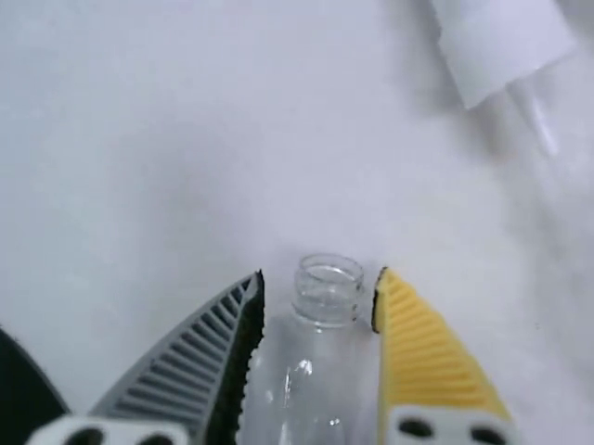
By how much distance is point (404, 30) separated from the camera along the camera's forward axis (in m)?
0.112

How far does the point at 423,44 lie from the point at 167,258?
117 mm

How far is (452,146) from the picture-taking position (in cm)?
11.5

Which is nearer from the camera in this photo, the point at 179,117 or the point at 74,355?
the point at 179,117

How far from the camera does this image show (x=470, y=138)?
0.112m

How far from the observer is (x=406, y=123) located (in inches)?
4.63

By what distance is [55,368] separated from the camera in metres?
0.211

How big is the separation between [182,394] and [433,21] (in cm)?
10.7

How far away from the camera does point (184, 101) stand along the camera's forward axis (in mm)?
143

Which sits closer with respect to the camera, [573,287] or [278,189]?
[573,287]

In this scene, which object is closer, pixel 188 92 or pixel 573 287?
pixel 573 287

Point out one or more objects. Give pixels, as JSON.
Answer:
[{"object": "clear bottle", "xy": [327, 292]}]

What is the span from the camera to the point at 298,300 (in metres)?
0.145

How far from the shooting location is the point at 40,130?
0.172 metres

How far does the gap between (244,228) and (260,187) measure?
0.016 metres

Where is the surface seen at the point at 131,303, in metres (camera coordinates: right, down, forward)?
(-0.071, 0.034, 0.178)

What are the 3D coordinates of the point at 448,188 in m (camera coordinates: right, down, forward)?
(0.042, -0.010, 0.118)

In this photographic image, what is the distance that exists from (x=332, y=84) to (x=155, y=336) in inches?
4.95
